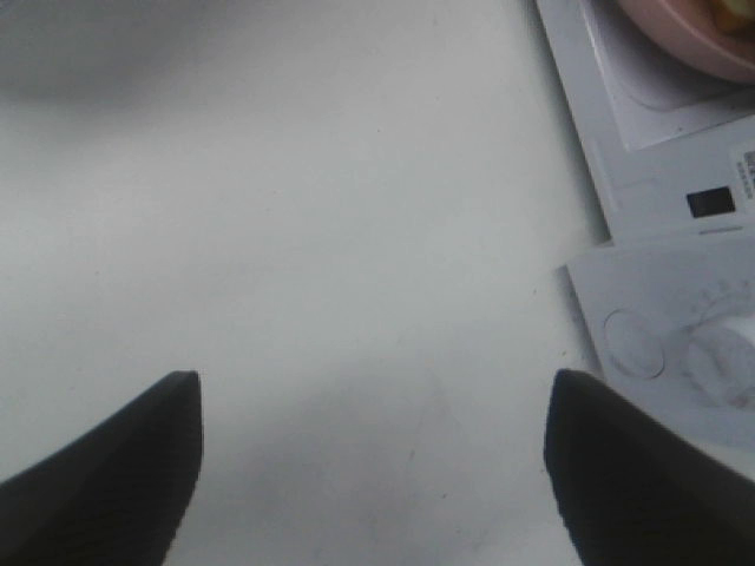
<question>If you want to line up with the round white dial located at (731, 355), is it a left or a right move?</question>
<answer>Right.</answer>
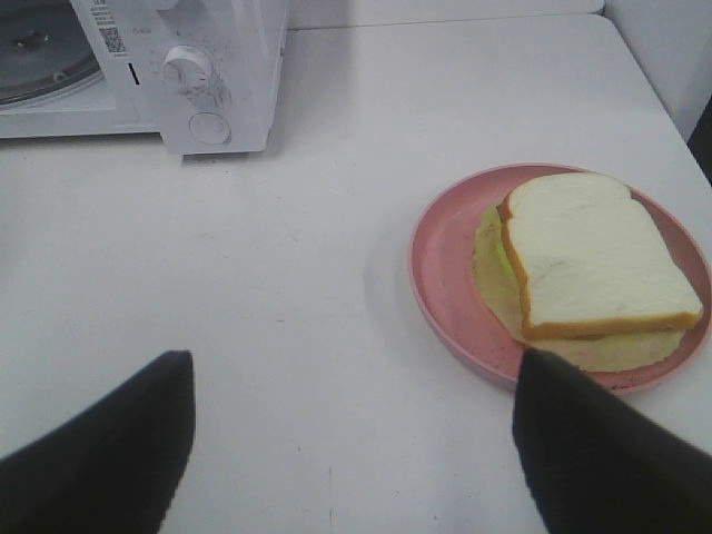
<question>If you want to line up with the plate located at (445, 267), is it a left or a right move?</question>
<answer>Right.</answer>
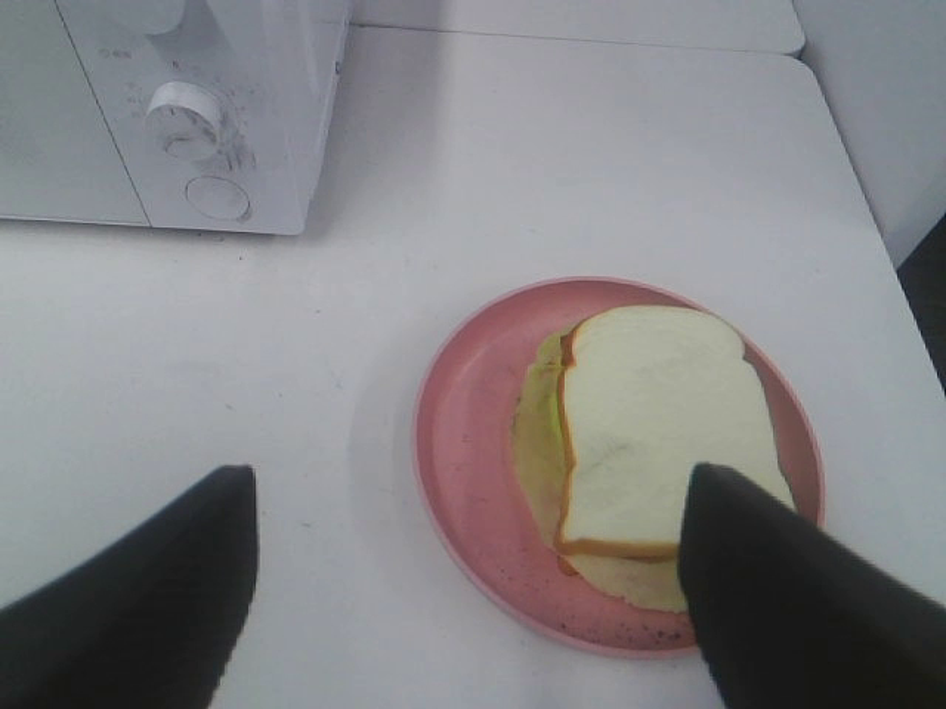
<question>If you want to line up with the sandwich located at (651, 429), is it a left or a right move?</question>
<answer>Right.</answer>
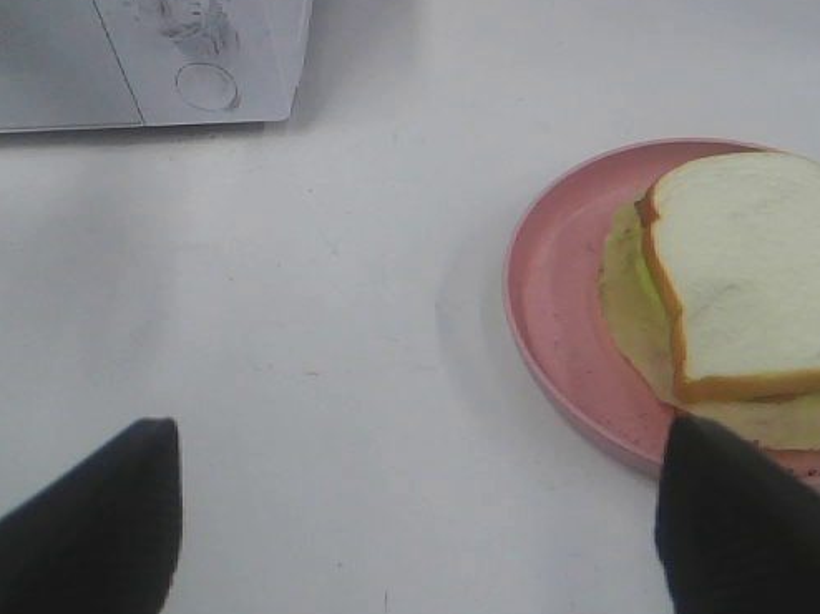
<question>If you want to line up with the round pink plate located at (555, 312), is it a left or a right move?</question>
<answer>Right.</answer>
